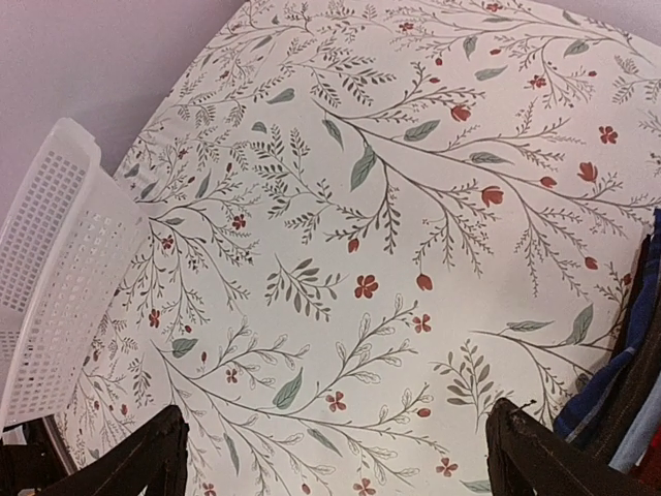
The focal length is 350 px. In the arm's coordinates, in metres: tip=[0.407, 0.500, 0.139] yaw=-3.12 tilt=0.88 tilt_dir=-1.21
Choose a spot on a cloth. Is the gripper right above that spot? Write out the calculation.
Cloth: pixel (576, 423)
Spot straight below the gripper: (412, 398)
Gap right in the picture ≈ 0.093 m
Gap up in the picture ≈ -0.023 m
Picture right, in the arm's axes = (cos(yaw), sin(yaw)) = (cos(-3.12), sin(-3.12)) = (-1.000, -0.022)
Picture up, in the arm's axes = (-sin(yaw), cos(yaw)) = (0.022, -1.000)
Move = gap right × picture right + gap up × picture up = 0.093 × (-1.000, -0.022) + (-0.023) × (0.022, -1.000) = (-0.094, 0.021) m
New position = tip + move = (0.407, 0.500) + (-0.094, 0.021) = (0.313, 0.521) m
Length of the move = √((-0.094)² + 0.021²) = 0.096 m
Lined up (within 0.02 m)? 0.096 ≥ 0.02, so no
